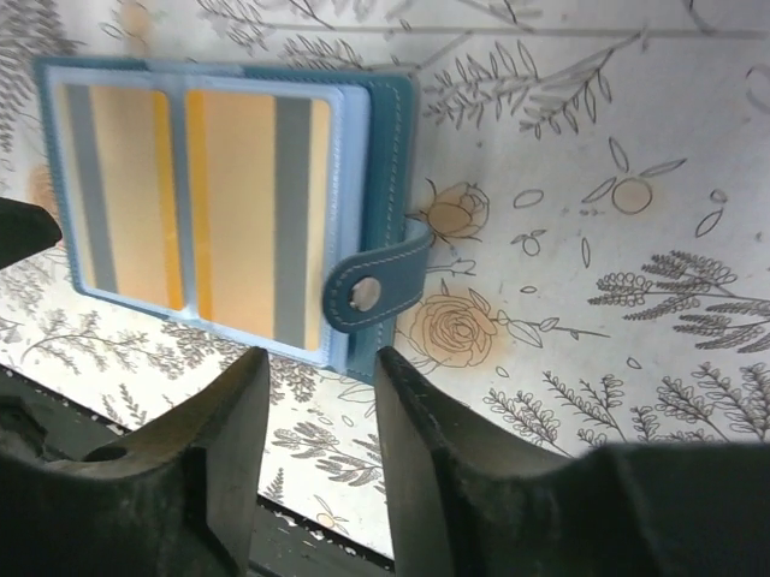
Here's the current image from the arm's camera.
[request] Figure out whether the card holder located at [227, 167] lies left or right of the hand.
[reply] left
[request] Along the approach axis only, how far from the fingertips to the card holder located at [227, 167] in cm? Number only.
[reply] 6.2
